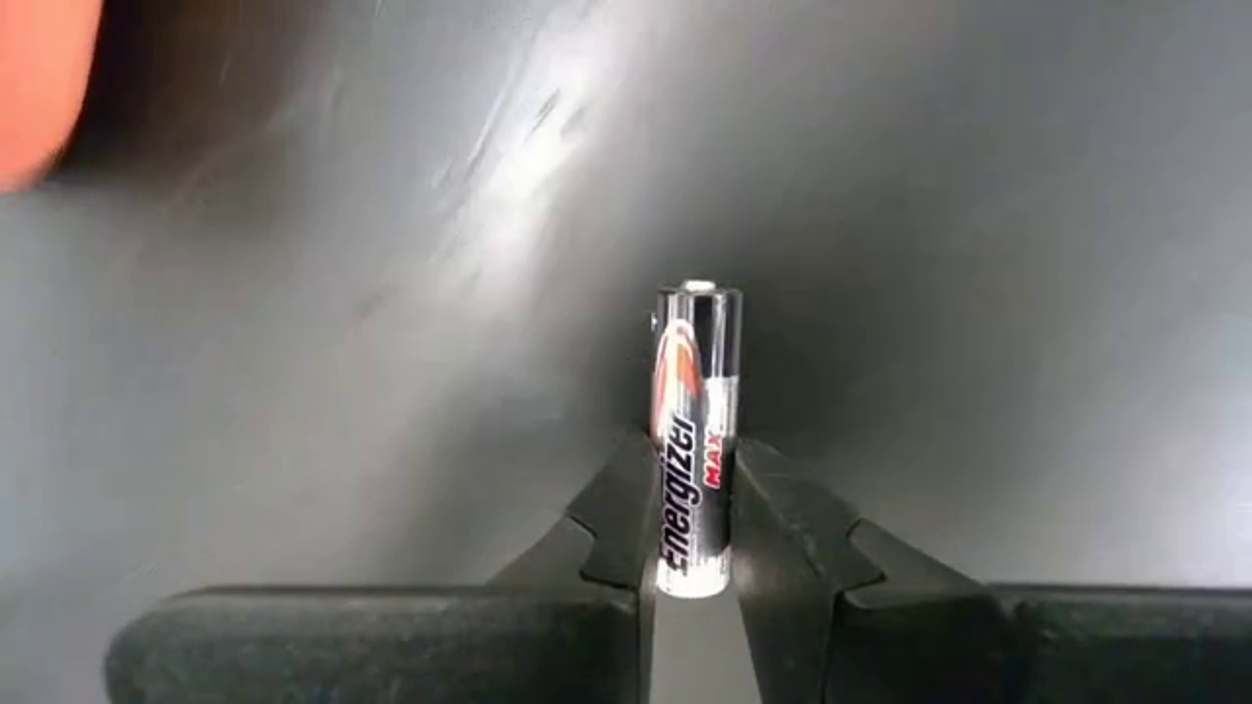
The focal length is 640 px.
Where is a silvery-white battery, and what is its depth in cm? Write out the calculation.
Position in the image: (697, 306)
Endpoints: (689, 597), (698, 282)
Size in pixels = √((698 − 689)² + (597 − 282)²) = 315 px
Actual size ≈ 5.0 cm
Depth = focal length × actual size / size in pixels = 640 × 5.0 / 315 = 10.2 cm
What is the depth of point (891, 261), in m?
0.118
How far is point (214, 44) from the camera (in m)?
0.114
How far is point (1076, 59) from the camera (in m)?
0.113
